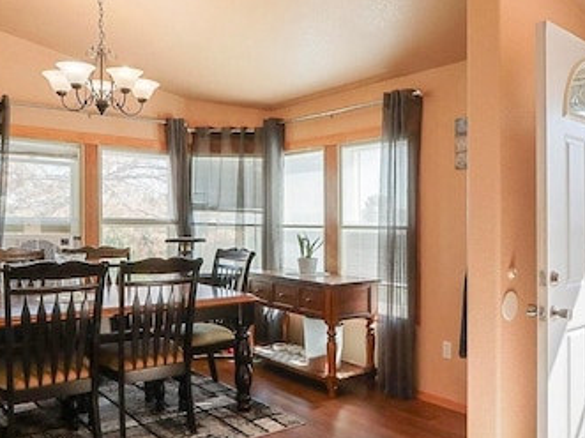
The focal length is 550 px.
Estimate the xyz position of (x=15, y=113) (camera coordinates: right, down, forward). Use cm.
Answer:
(-216, -82, 453)

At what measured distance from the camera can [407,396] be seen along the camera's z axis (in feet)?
12.3

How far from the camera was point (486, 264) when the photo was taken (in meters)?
2.29

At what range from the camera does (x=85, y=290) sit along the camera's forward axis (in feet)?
9.19

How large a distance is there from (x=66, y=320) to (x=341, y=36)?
231cm

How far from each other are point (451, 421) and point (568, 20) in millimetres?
2388

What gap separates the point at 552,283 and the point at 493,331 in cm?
33

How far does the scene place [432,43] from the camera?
3.38m

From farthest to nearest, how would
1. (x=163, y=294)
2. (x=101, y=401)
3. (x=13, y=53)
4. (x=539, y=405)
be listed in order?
(x=13, y=53), (x=101, y=401), (x=163, y=294), (x=539, y=405)

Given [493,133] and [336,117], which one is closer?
[493,133]

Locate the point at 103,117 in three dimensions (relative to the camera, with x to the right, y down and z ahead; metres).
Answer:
(-1.63, -0.88, 4.95)

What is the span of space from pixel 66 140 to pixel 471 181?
11.9ft

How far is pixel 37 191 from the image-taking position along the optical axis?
4.68m

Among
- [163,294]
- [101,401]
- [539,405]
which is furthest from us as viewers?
[101,401]

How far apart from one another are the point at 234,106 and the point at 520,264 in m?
3.74

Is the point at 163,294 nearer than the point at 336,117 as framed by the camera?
Yes

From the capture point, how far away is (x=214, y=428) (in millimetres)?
3254

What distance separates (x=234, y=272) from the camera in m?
4.24

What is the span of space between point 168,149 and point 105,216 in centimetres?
82

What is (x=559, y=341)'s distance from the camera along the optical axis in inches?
83.3

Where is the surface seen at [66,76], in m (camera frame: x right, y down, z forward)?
(-1.22, -0.77, 3.12)

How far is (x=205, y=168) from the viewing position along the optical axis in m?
5.27

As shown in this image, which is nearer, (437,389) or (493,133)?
(493,133)
